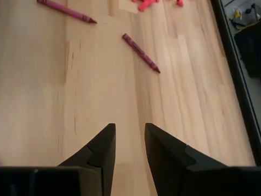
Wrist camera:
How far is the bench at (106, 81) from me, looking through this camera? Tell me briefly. Maybe 263 mm.
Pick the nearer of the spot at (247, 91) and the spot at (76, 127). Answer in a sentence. The spot at (76, 127) is nearer.
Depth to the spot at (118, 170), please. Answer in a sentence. The spot at (118, 170) sits about 231 mm away.
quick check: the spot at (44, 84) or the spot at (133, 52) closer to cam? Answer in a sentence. The spot at (44, 84) is nearer.
